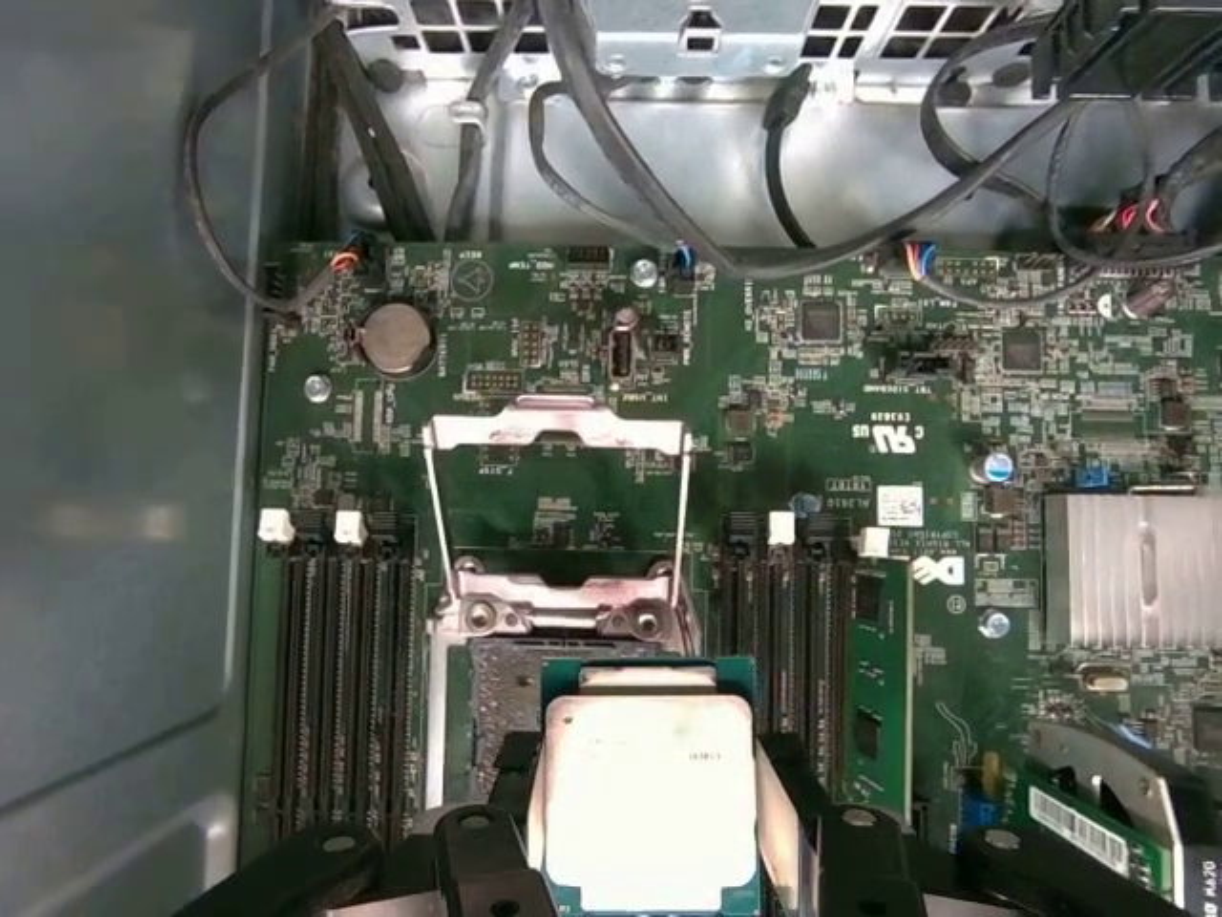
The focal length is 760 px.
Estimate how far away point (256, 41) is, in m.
0.216
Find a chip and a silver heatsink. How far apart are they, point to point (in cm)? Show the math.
Chip: pixel (821, 314), depth ~ 21.9 cm
Silver heatsink: pixel (1131, 562), depth ~ 20.3 cm
Gap in the image plane ~ 10.6 cm
Depth gap = 21.9 - 20.3 = 1.6 cm
Distance = sqrt(gap in the image plane**2 + depth gap**2) = sqrt(10.6**2 + 1.6**2) = 10.7 cm
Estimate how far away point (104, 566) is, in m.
0.159
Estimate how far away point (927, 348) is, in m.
0.219
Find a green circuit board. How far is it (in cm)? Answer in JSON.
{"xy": [842, 400], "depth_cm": 21.8}
